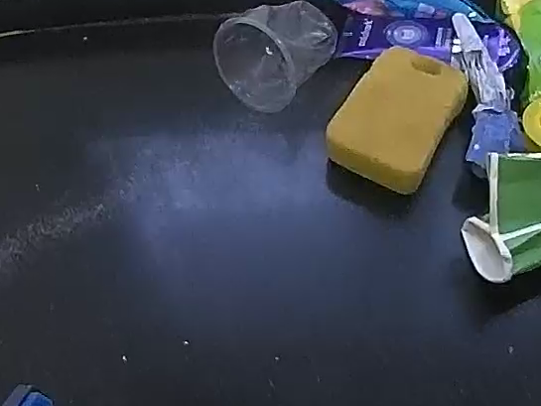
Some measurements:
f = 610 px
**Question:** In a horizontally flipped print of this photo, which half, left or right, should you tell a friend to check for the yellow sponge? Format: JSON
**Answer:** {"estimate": "left"}

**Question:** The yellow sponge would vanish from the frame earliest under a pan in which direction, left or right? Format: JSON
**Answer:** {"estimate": "left"}

